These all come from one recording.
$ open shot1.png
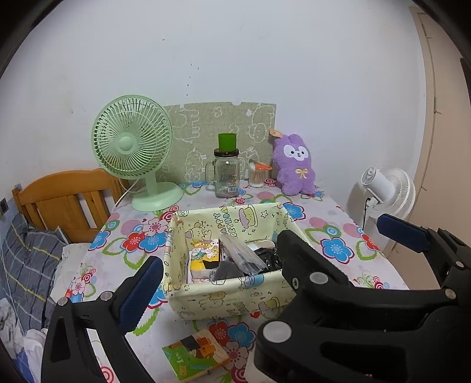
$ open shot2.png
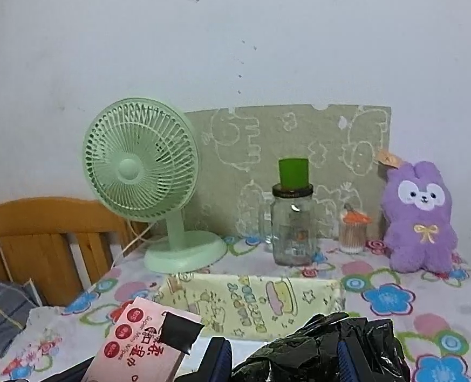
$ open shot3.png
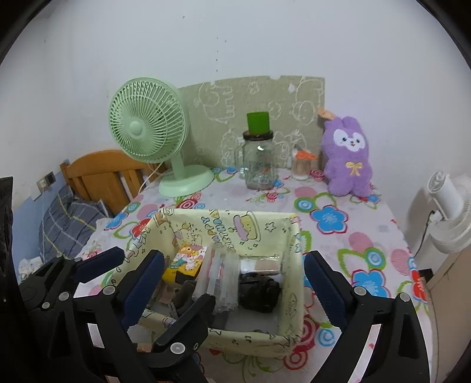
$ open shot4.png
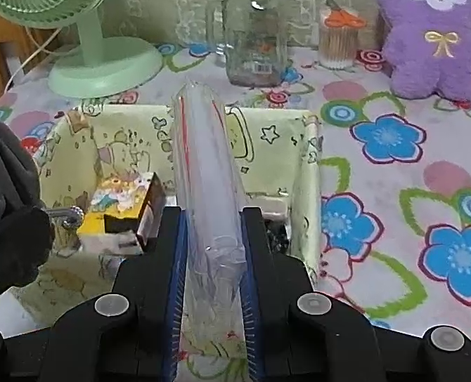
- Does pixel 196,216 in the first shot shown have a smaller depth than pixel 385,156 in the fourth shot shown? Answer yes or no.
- yes
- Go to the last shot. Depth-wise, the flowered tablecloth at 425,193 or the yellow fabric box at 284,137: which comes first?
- the yellow fabric box
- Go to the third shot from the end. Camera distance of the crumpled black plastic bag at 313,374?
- 3.8 inches
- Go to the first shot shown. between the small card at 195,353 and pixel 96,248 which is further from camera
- pixel 96,248
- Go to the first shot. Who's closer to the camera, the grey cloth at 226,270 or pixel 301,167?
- the grey cloth at 226,270
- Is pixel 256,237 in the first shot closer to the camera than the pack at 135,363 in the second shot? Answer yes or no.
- no
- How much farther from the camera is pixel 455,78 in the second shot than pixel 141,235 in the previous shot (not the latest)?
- 12.7 inches
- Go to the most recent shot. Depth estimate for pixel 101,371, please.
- 2.7 inches
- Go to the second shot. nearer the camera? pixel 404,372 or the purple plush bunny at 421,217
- pixel 404,372
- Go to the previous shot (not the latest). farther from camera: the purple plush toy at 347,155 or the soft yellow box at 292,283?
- the purple plush toy
